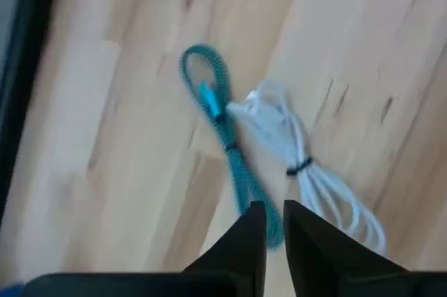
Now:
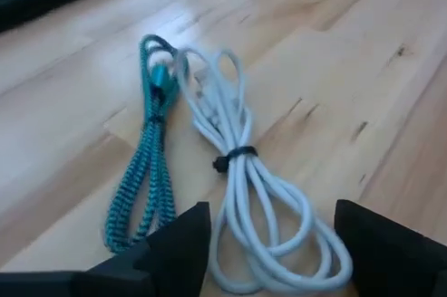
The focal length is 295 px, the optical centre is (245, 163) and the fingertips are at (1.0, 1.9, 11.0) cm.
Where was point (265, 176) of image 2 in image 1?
[324, 179]
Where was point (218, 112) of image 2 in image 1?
[274, 137]
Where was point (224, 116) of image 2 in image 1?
[280, 141]
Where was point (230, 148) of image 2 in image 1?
[293, 164]
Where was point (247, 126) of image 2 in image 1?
[299, 138]
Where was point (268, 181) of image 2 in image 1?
[327, 183]
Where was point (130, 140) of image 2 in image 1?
[216, 156]
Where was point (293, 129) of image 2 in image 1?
[333, 116]
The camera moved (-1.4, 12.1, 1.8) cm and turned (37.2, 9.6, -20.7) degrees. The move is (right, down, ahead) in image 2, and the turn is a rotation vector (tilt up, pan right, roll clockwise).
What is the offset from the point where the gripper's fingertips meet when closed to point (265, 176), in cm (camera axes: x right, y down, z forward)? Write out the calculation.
Same point in image 1: (324, 179)
Lens distortion: small
Corrected for the turn = (324, 179) rotated by (-37.2, -9.6, 20.7) degrees = (233, 434)
Parallax in y = 434 - 176 = 258 px
Pixels from centre = 434 - 163 = 271 px
Depth = (focal length * move down - pixels from centre * move ahead) / parallax = (295 * 12.1 - 271 * 1.8) / 258 = (3569.5 - 487.8) / 258 = 3081.7 / 258 = 11.9 cm
Right of the camera = (x - centre x) * depth / focal length = (265 - 245) * 11.9 / 295 = 0.8 cm
Down from the camera = (y - centre y) * depth / focal length = (176 - 163) * 11.9 / 295 = 0.5 cm
From the fingertips = (right, down, depth) - fingertips = (0.8, 0.5, 11.9) - (1.0, 1.9, 11.0) = (-0.2, -1.4, 0.9) cm
If I closed now, would that point be between the fingertips? maybe
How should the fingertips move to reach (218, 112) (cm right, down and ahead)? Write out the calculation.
Same point in image 1: (274, 137)
Lens distortion: small
Corrected for the turn = (274, 137) rotated by (-37.2, -9.6, 20.7) degrees = (193, 349)
Parallax in y = 349 - 112 = 237 px
Pixels from centre = 349 - 163 = 186 px
Depth = (focal length * move down - pixels from centre * move ahead) / parallax = (295 * 12.1 - 186 * 1.8) / 237 = (3569.5 - 334.8) / 237 = 3234.7 / 237 = 13.6 cm
Right of the camera = (x - centre x) * depth / focal length = (218 - 245) * 13.6 / 295 = -1.2 cm
Down from the camera = (y - centre y) * depth / focal length = (112 - 163) * 13.6 / 295 = -2.4 cm
From the fingertips = (right, down, depth) - fingertips = (-1.2, -2.4, 13.6) - (1.0, 1.9, 11.0) = (-2.2, -4.3, 2.6) cm
If I closed now, would that point be between the fingertips? no
